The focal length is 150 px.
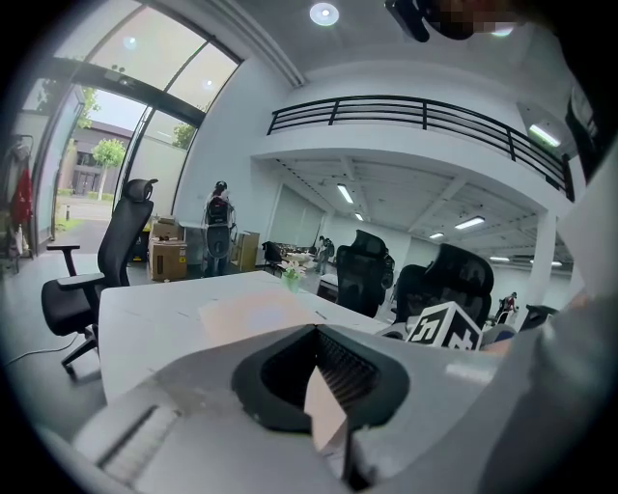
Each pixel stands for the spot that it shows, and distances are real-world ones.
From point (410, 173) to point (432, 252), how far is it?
10.048 feet

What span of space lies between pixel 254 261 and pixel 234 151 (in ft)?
8.18

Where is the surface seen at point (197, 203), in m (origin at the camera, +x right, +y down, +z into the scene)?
(-2.012, -0.840, 2.072)

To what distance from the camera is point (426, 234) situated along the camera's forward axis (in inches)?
151.74

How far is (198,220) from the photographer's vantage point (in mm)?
2175

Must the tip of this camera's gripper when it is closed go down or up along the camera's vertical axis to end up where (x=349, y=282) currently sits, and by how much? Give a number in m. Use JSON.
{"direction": "down", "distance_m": 0.159}

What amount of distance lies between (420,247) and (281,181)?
4546 millimetres

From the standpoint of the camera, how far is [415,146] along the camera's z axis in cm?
133.1

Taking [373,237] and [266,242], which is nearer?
[373,237]

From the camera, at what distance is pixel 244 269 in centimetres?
323.7

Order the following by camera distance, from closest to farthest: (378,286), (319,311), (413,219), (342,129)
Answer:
(319,311) → (378,286) → (342,129) → (413,219)

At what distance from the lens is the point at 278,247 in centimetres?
374.3

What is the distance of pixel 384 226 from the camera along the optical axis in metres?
4.47

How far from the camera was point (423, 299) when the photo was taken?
0.46m

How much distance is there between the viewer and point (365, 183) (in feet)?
9.39

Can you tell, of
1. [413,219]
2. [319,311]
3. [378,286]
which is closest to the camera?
[319,311]

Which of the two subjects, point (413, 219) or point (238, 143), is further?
point (413, 219)

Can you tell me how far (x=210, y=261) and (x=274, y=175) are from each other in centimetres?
250.9

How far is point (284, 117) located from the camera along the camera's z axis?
7.910ft

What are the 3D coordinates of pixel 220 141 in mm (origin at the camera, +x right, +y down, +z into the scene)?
(-1660, -1981, 1980)

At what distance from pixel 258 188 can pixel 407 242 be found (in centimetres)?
450.4

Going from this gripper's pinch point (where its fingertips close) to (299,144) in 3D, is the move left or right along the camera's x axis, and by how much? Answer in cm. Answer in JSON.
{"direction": "left", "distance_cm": 22.1}

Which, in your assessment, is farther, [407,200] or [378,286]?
[407,200]

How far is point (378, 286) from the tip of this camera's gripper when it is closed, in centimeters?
104.9

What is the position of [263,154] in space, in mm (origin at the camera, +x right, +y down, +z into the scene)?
(-976, -1892, 2458)

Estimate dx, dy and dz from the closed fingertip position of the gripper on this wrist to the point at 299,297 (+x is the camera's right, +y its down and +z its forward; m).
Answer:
(-0.062, 0.137, 0.465)

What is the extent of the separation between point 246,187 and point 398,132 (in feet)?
9.38
